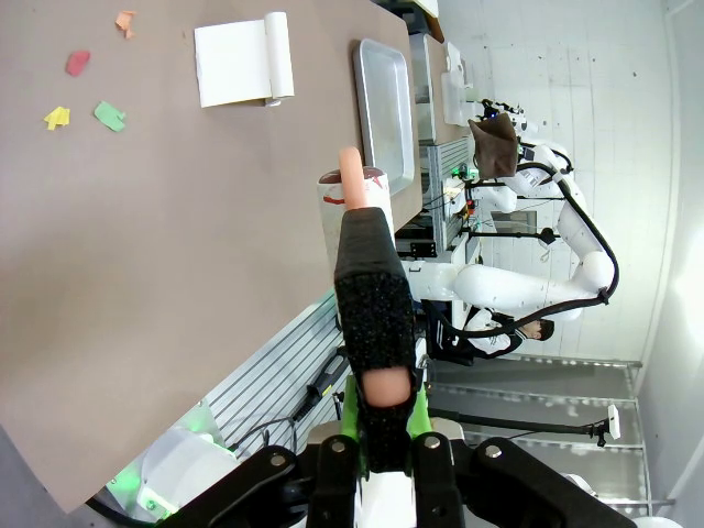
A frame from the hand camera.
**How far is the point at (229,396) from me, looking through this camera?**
69.6 cm

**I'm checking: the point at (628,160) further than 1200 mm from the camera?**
yes

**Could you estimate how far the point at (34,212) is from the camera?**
25.8 cm

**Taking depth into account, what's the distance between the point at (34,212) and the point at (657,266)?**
440.5 cm

